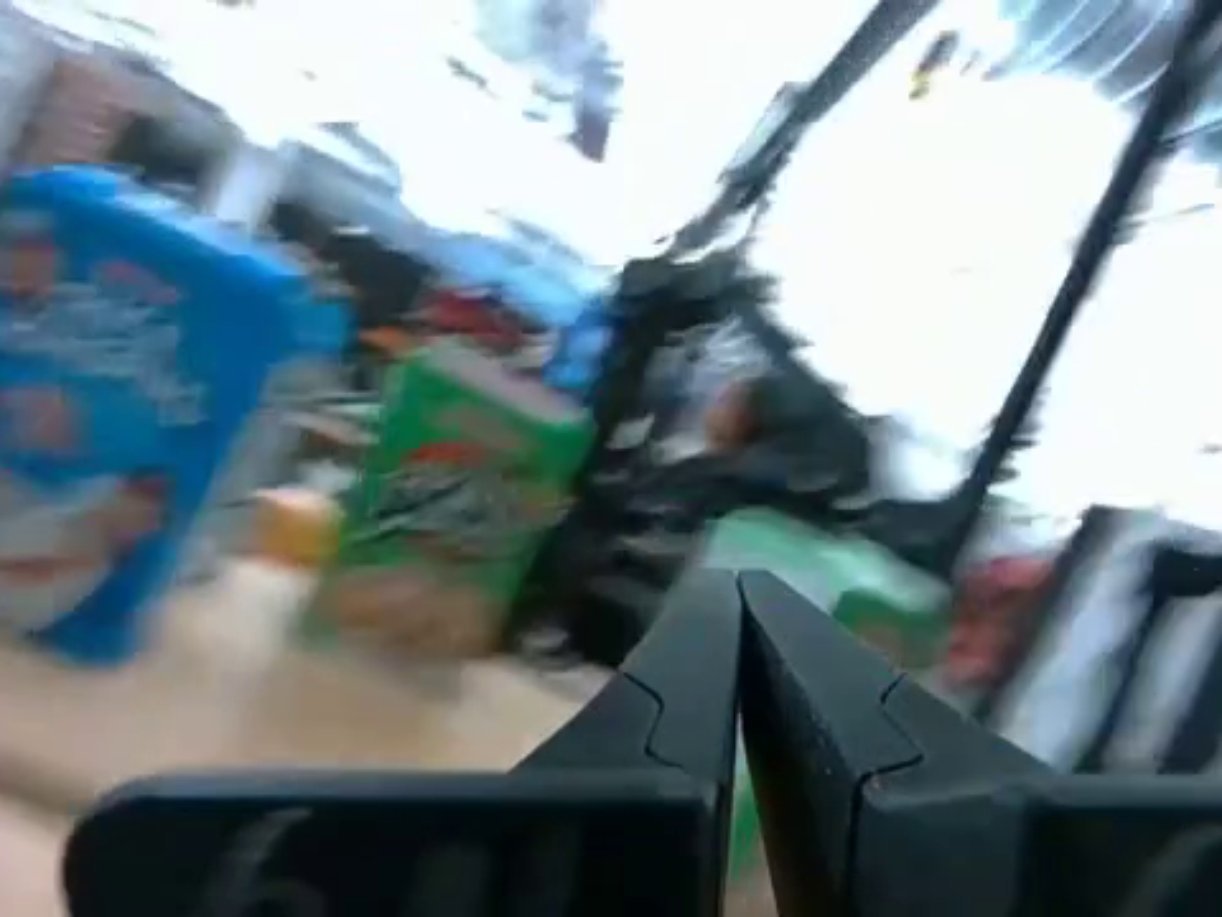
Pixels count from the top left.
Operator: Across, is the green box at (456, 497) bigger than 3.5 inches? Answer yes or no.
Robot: no
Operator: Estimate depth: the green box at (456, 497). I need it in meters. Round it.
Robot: I'd estimate 0.31 meters.
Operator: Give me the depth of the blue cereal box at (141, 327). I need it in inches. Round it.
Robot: That's 9 inches.
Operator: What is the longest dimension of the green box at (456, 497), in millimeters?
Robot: Roughly 117 millimeters at its longest.
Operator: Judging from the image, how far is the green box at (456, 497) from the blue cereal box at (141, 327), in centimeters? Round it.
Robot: They're about 12 centimeters apart.
